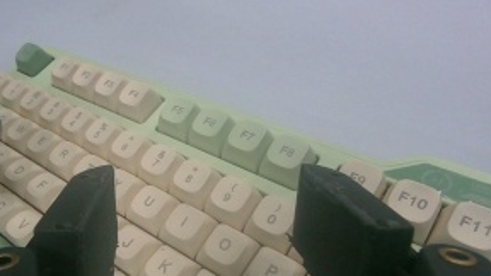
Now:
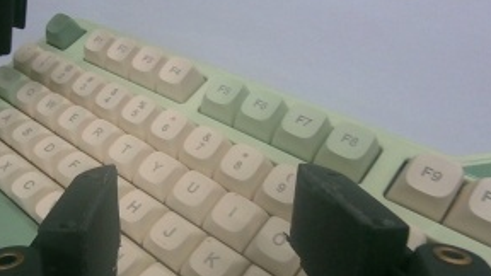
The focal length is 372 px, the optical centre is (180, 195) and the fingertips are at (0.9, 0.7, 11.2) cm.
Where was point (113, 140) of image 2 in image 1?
[77, 160]
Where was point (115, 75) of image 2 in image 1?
[80, 99]
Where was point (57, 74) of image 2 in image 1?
[26, 100]
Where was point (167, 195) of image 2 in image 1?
[127, 209]
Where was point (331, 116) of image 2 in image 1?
[271, 129]
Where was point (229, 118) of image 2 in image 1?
[183, 135]
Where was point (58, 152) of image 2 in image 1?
[28, 174]
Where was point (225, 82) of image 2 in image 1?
[178, 103]
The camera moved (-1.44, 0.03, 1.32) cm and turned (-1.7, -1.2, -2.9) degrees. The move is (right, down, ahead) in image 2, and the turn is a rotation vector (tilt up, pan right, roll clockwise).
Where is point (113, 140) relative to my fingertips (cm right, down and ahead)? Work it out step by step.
In image 1: (77, 160)
Lens distortion: small
With the camera's turn undone = (77, 160) rotated by (1.7, 1.2, 2.9) degrees = (87, 144)
Shift in x = 87 - 113 = -26 px
Pixels from centre = 87 - 180 = -93 px
Depth = (focal length * move right - pixels from centre * move ahead) / shift = (372 * (-1.44) - (-93) * 1.32) / (-26) = (-535.68 - (-122.76)) / (-26) = -412.92 / (-26) = 15.9 cm
Right of the camera = (x - centre x) * depth / focal length = (113 - 180) * 15.9 / 372 = -2.9 cm
Down from the camera = (y - centre y) * depth / focal length = (140 - 195) * 15.9 / 372 = -2.4 cm
From the fingertips = (right, down, depth) - fingertips = (-2.9, -2.4, 15.9) - (0.9, 0.7, 11.2) = (-3.8, -3.1, 4.7) cm
Would the fingertips close on that exact spot? no
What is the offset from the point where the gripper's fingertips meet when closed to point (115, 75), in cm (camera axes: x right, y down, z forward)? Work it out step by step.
In image 1: (80, 99)
Lens distortion: small
With the camera's turn undone = (80, 99) rotated by (1.7, 1.2, 2.9) degrees = (93, 83)
Shift in x = 93 - 115 = -22 px
Pixels from centre = 93 - 180 = -87 px
Depth = (focal length * move right - pixels from centre * move ahead) / shift = (372 * (-1.44) - (-87) * 1.32) / (-22) = (-535.68 - (-114.84)) / (-22) = -420.84 / (-22) = 19.1 cm
Right of the camera = (x - centre x) * depth / focal length = (115 - 180) * 19.1 / 372 = -3.3 cm
Down from the camera = (y - centre y) * depth / focal length = (75 - 195) * 19.1 / 372 = -6.2 cm
From the fingertips = (right, down, depth) - fingertips = (-3.3, -6.2, 19.1) - (0.9, 0.7, 11.2) = (-4.2, -6.9, 7.9) cm
Would the fingertips close on that exact spot? no
